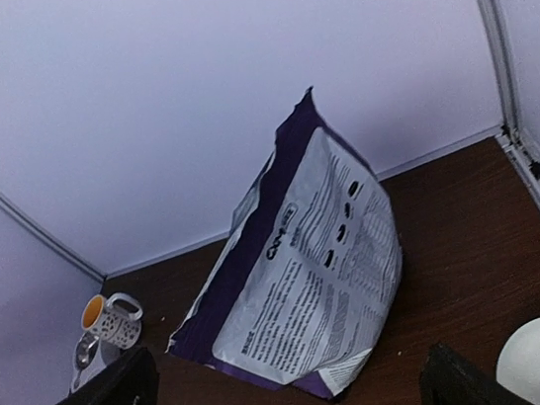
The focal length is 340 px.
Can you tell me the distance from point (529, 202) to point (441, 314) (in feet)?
0.695

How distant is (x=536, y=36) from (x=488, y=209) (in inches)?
10.21

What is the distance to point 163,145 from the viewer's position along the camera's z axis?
0.618 m

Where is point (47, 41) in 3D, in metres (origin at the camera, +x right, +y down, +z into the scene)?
(-0.407, -0.285, 0.468)

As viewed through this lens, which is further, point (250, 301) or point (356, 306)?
point (356, 306)

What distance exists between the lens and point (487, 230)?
1.341 feet

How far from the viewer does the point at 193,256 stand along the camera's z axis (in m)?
0.775

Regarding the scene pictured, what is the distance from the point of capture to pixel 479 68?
44.2cm

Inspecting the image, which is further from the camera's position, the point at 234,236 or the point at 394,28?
the point at 394,28

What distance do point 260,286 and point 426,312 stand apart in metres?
0.260

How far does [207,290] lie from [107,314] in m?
0.538

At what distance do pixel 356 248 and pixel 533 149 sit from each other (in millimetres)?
405

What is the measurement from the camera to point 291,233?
291 millimetres

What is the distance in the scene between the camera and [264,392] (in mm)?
451

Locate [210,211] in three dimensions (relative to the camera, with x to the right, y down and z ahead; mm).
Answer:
(-132, 21, 735)

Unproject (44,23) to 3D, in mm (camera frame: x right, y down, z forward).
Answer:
(-406, -311, 442)

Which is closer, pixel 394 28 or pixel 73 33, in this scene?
pixel 394 28

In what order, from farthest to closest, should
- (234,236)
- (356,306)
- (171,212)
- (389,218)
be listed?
(171,212) > (389,218) > (356,306) > (234,236)

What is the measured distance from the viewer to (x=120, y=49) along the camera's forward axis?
0.483 metres

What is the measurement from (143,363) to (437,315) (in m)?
0.401

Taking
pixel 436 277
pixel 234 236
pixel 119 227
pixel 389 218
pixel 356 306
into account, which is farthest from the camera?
pixel 119 227

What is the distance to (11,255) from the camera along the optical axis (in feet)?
2.508

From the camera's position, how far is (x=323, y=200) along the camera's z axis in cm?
31.2
